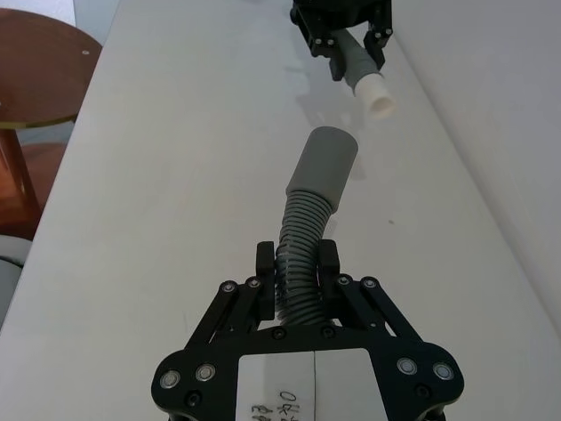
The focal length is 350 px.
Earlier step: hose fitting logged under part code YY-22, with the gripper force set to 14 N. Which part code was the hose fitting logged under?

The hose fitting was logged under part code YY-22.

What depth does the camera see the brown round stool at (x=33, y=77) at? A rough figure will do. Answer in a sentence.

The depth is 28 inches.

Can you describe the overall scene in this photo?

A black gripper in the foreground holds a grey ribbed hose with a smooth grey end above a pale, flat surface. Another black gripper at the top holds a second grey piece with a white tip. A round brown piece of furniture is partly visible at the left, and a plain pale wall runs along the right.

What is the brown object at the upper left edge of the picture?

It is a piece of furniture with a round brown top, like a stool or small table.

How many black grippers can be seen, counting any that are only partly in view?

Two black grippers can be seen.

